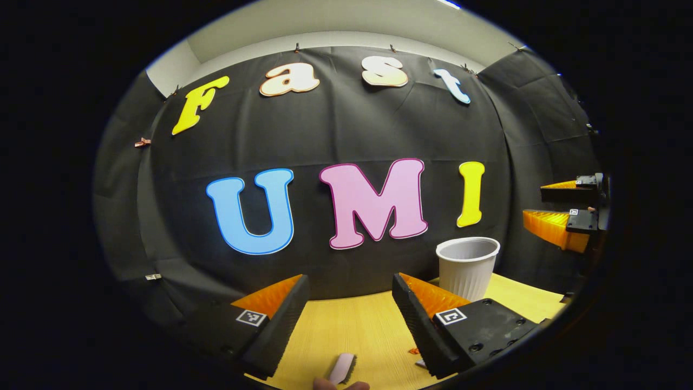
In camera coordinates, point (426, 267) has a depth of 46 cm.
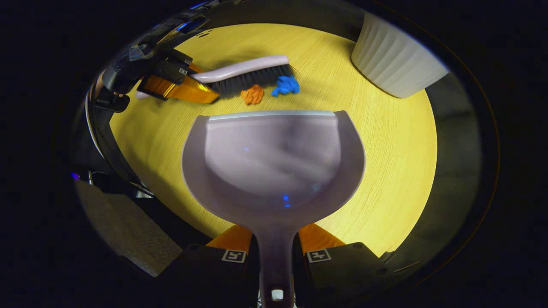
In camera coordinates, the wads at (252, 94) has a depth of 20 cm.
